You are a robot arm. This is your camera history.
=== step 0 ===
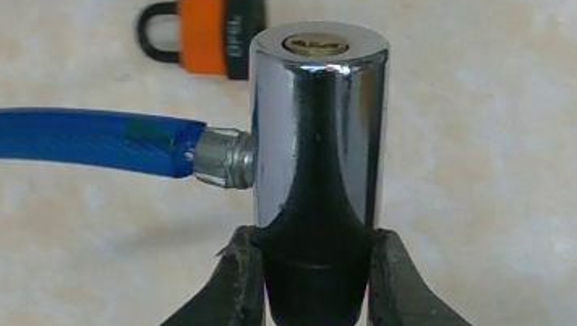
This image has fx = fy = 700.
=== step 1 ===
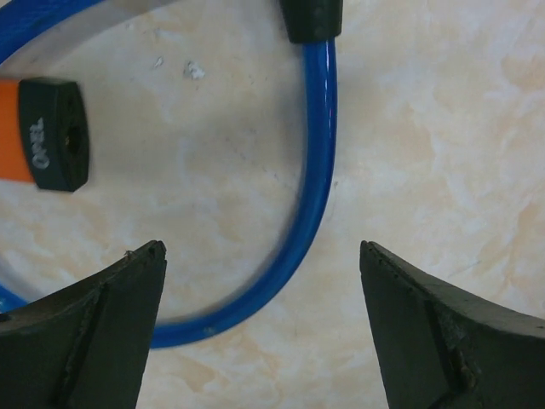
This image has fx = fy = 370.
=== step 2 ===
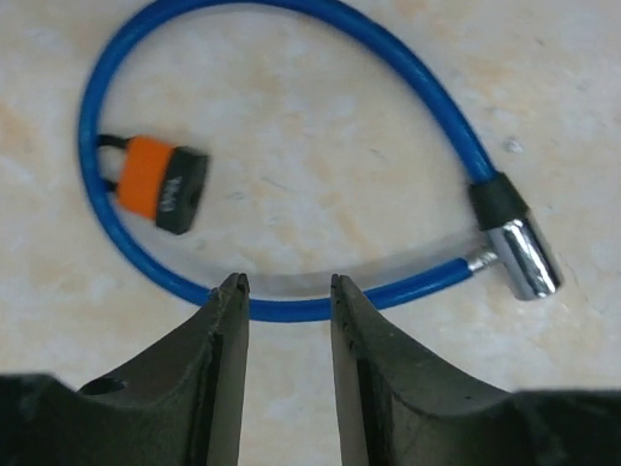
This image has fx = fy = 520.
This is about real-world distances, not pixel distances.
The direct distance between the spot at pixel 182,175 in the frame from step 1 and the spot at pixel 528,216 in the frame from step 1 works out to eighteen centimetres.
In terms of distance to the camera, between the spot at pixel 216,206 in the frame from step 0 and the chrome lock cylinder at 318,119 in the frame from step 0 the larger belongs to the spot at pixel 216,206 in the frame from step 0.
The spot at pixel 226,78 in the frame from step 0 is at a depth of thirty-eight centimetres.
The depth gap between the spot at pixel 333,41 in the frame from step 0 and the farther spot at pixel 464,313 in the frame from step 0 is twenty-five centimetres.
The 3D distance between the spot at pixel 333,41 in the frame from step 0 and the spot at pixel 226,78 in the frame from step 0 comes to twenty-six centimetres.
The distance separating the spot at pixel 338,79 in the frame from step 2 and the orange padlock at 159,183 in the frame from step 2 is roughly eleven centimetres.
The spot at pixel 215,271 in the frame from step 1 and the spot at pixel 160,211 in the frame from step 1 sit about five centimetres from each other.
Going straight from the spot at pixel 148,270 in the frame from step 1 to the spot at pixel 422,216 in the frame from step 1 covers fourteen centimetres.
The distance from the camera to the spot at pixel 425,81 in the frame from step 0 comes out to thirty-five centimetres.
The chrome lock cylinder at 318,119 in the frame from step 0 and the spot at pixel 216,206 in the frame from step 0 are twenty-nine centimetres apart.
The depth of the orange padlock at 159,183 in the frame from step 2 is twenty-seven centimetres.
